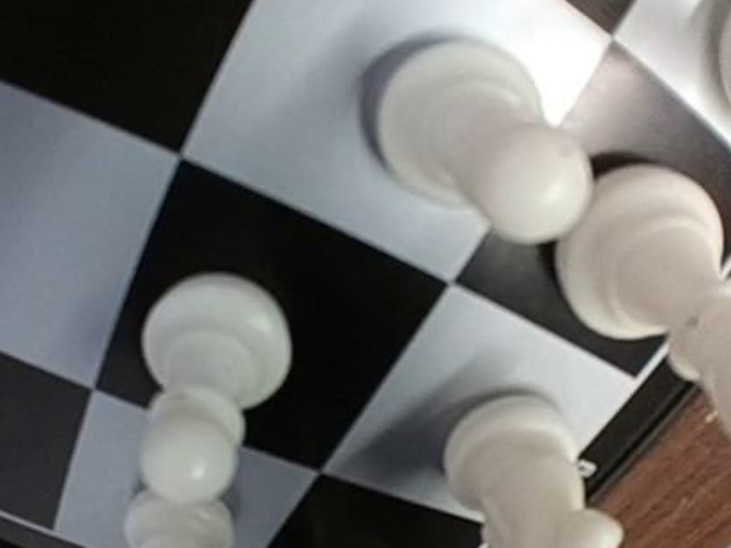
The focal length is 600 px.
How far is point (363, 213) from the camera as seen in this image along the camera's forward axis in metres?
0.060

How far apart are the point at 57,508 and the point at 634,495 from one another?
0.361 feet

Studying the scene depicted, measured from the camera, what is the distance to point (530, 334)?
0.225 ft

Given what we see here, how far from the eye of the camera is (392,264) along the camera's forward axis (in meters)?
0.063

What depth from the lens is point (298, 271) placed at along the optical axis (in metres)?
0.062

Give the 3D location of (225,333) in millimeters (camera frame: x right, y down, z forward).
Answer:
(-14, 6, 57)

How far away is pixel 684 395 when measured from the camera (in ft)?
0.250

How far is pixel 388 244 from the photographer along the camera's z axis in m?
0.062

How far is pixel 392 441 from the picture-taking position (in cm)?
7.4

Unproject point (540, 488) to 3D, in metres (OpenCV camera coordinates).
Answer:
(0.020, 0.024, 0.061)

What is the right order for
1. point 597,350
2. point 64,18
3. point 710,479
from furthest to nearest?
point 710,479
point 597,350
point 64,18

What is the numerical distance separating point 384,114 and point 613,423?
0.054m

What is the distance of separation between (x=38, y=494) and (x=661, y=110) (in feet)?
0.311

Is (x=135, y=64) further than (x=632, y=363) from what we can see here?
No

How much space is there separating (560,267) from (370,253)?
0.020m

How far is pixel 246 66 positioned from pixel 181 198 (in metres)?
0.015

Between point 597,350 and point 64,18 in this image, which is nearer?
point 64,18

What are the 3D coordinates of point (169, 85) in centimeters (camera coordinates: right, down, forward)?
(-1.8, -1.8, 5.2)

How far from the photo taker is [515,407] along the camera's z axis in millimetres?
70

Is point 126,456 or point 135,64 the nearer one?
point 135,64

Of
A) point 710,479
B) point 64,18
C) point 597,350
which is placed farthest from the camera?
point 710,479

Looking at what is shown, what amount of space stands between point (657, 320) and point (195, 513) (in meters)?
0.061

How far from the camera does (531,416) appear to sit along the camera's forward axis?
7.0 cm
